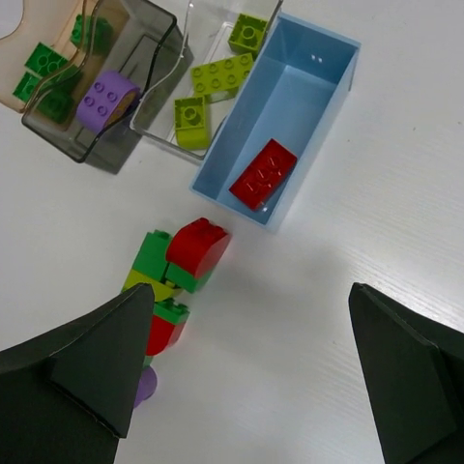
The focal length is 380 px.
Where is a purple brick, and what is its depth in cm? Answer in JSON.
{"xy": [111, 94], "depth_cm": 35.6}
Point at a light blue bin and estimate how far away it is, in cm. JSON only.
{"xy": [296, 87], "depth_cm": 38.0}
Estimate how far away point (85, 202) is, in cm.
40.8
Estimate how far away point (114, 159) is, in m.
0.385
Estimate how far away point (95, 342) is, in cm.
9.5
